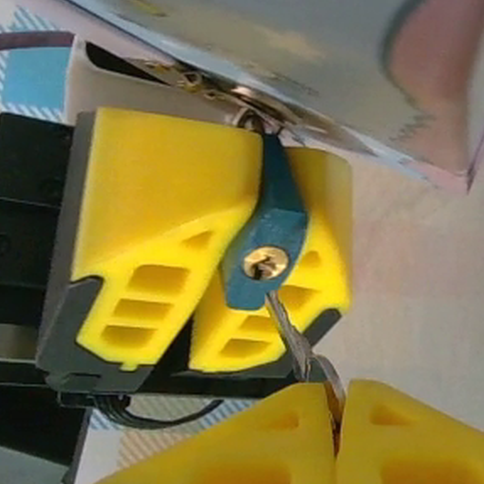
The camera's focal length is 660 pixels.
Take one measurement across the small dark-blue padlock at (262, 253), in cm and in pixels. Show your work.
Physical size ≈ 2.9 cm
Edge pixels: (245, 309), (291, 166)
Size in the image = √((291 − 245)² + (309 − 166)²) = 150 px
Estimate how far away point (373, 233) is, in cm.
41.8
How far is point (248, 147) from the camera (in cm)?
12.0
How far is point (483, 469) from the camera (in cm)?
6.8
